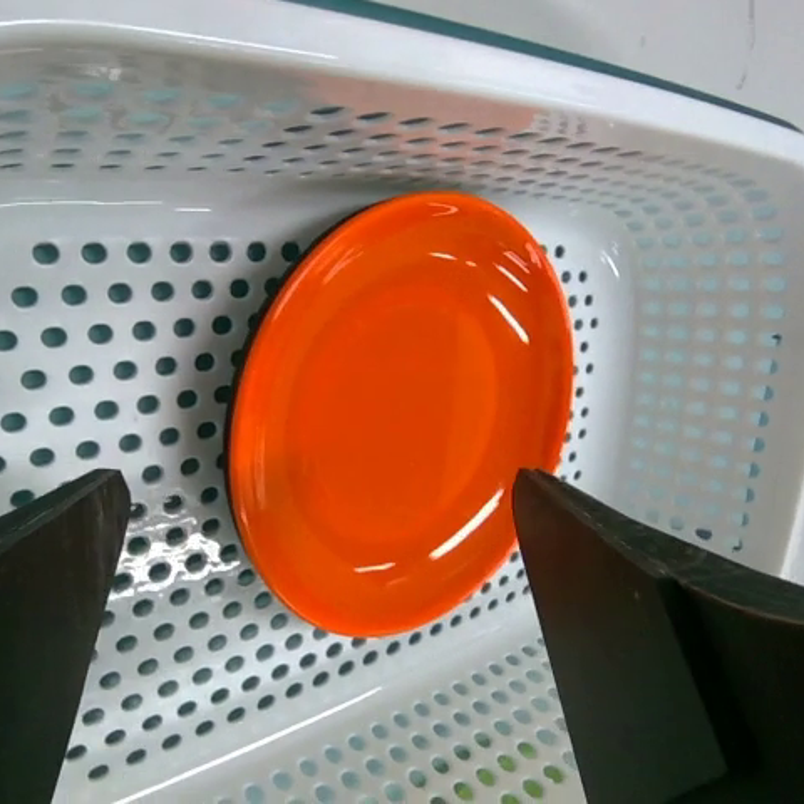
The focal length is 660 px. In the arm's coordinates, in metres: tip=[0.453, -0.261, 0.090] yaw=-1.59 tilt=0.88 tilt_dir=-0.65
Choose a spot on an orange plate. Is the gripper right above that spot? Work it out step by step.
Orange plate: pixel (407, 377)
Where the gripper would land: (243, 447)
Offset right in the image ≈ 0.068 m
Offset up in the image ≈ 0.011 m
Image right, in the arm's axes = (cos(yaw), sin(yaw)) = (cos(-1.59), sin(-1.59)) = (-0.019, -1.000)
Image up, in the arm's axes = (-sin(yaw), cos(yaw)) = (1.000, -0.019)
Move = offset right × image right + offset up × image up = 0.068 × (-0.019, -1.000) + 0.011 × (1.000, -0.019) = (0.010, -0.068) m
Target = tip + move = (0.453, -0.261) + (0.010, -0.068) = (0.463, -0.329) m
Length of the move = √(0.010² + (-0.068)²) = 0.069 m
Lined up (within 0.02 m)? 0.069 ≥ 0.02, so no
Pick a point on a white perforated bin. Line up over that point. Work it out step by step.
White perforated bin: pixel (57, 210)
Where the gripper would land: (243, 447)
Offset right in the image ≈ -0.038 m
Offset up in the image ≈ 0.062 m
Image right, in the arm's axes = (cos(yaw), sin(yaw)) = (cos(-1.59), sin(-1.59)) = (-0.019, -1.000)
Image up, in the arm's axes = (-sin(yaw), cos(yaw)) = (1.000, -0.019)
Move = offset right × image right + offset up × image up = -0.038 × (-0.019, -1.000) + 0.062 × (1.000, -0.019) = (0.063, 0.037) m
Target = tip + move = (0.453, -0.261) + (0.063, 0.037) = (0.516, -0.224) m
Length of the move = √(0.063² + 0.037²) = 0.073 m
Already lined up (within 0.02 m)? 0.073 ≥ 0.02, so no
